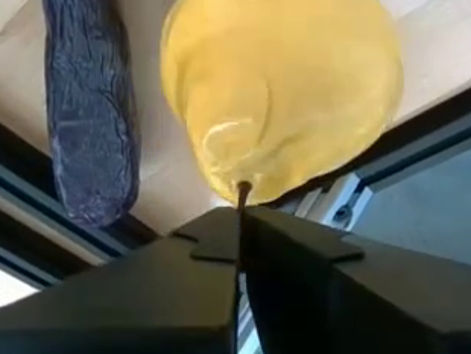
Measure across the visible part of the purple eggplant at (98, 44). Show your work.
Actual span ~ 2.9 cm
Edges: (45, 50), (127, 41)
Span in pixels = sqrt((127 - 45)**2 + (50 - 41)**2) = 82 px
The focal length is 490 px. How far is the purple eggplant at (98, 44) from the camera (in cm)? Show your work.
Distance = focal length * actual span / span in pixels = 490 * 2.9 / 82 = 17.3 cm
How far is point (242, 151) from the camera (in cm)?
12.4
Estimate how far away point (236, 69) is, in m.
0.13
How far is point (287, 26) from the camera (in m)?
0.13
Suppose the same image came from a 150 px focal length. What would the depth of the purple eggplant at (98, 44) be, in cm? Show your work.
Distance = focal length * actual span / span in pixels = 150 * 2.9 / 82 = 5.3 cm
